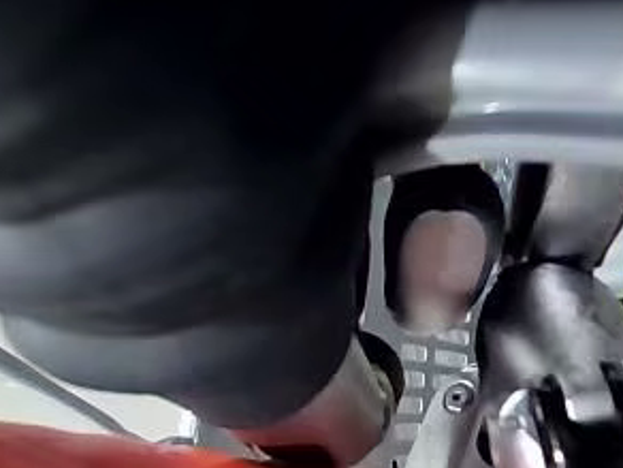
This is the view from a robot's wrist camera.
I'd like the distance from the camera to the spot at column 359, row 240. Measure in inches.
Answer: It's roughly 2.9 inches from the lens.
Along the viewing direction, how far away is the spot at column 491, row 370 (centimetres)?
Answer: Somewhere near 8.7 centimetres.
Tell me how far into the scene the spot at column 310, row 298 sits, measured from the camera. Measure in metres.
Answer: Somewhere near 0.071 metres.
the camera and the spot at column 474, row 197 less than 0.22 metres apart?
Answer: yes
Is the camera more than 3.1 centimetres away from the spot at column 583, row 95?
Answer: yes
